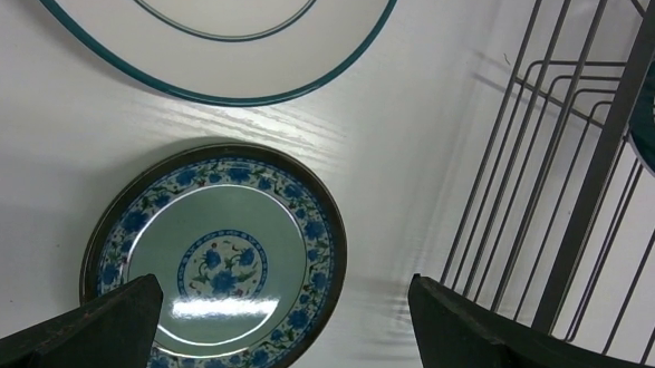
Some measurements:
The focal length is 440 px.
**What side-to-side motion aligns the claw with the small teal patterned plate seen at column 213, row 270?
A: left 4.3 centimeters
B: right 4.3 centimeters**
A

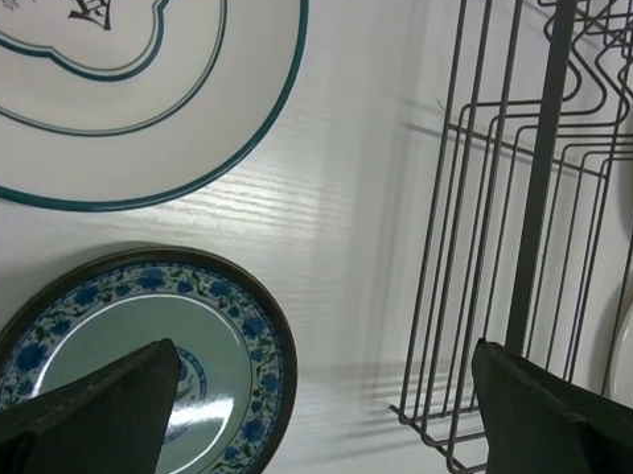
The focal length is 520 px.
**What side-to-side motion aligns the claw with the smaller teal patterned plate seen at column 222, row 357?
A: right 5.8 centimeters
B: left 5.8 centimeters**
B

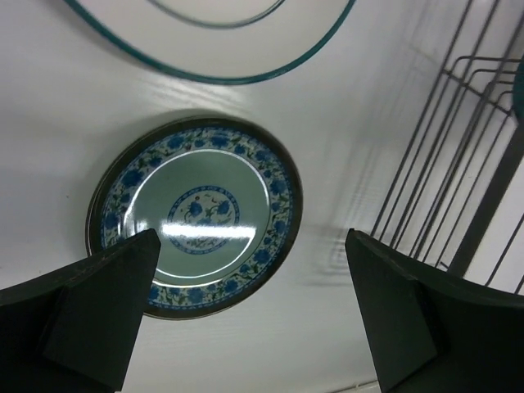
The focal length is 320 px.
**What side-to-side motion aligns the claw with the dish rack seen at column 458, row 147?
A: right 21.8 centimeters
B: left 21.8 centimeters**
A

